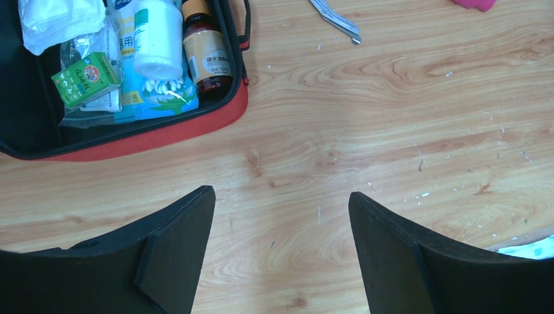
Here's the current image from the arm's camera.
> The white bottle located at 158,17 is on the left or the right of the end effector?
left
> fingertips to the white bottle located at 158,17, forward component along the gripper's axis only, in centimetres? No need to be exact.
19cm
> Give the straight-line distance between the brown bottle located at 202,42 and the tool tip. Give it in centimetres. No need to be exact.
20cm
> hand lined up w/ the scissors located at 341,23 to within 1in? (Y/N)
N
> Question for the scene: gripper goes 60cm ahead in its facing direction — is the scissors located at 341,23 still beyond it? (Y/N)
N
